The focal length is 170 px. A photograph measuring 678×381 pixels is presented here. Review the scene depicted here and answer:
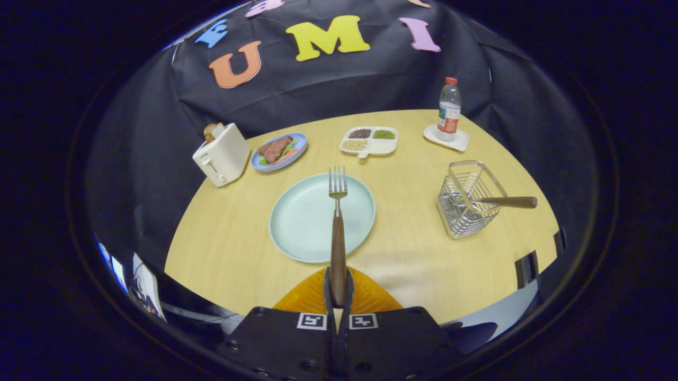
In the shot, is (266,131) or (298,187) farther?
(266,131)

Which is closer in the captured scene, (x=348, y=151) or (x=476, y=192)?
(x=476, y=192)

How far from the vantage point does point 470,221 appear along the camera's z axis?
195mm

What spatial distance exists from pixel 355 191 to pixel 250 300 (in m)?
0.328

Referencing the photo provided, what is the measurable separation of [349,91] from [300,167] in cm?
56.5

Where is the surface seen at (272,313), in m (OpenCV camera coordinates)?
(-0.037, 0.070, 0.060)

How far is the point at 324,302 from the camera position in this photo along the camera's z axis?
0.267ft

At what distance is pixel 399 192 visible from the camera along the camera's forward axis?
0.336 m

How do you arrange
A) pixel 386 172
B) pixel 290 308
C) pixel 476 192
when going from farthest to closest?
pixel 386 172 > pixel 476 192 > pixel 290 308

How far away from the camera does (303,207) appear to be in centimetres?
35.1

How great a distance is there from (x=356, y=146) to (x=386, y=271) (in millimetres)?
377

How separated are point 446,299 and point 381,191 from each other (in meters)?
0.270

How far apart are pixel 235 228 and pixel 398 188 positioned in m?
0.392

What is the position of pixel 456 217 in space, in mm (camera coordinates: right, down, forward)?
(173, 40, 217)

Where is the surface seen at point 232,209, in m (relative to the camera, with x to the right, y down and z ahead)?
(-0.308, 0.049, 0.399)

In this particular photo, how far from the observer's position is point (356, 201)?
33.4 cm

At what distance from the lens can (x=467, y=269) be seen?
0.189 metres

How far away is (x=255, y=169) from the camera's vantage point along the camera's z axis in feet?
1.733

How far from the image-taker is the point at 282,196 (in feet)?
1.148

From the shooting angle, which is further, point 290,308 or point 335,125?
point 335,125

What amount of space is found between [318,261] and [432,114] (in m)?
0.762

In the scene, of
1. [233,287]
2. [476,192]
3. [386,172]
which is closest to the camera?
[233,287]

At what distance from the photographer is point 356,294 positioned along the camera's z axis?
92 mm
